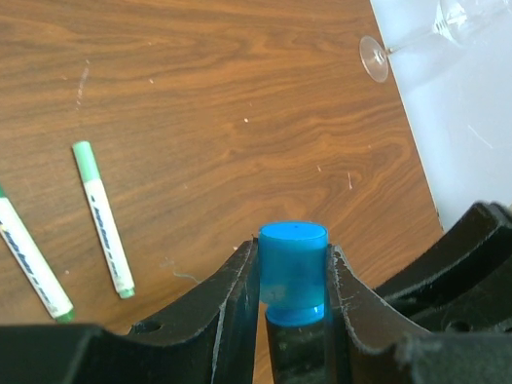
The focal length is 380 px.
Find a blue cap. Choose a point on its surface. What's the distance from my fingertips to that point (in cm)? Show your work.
Where the fingertips would meet: pixel (291, 253), depth ≈ 14.8 cm
Blue cap: pixel (292, 246), depth ≈ 13.4 cm
Forward = object depth - fingertip depth = 13.4 - 14.8 = -1.4 cm
Right of the fingertips ≈ 0.1 cm
Down from the fingertips ≈ -0.5 cm
Total distance = √(forward² + right² + down²) = √((-1.4)² + 0.1² + (-0.5)²) = 1.5 cm
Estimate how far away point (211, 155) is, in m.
0.374
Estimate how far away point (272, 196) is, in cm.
42.1
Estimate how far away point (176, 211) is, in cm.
33.8
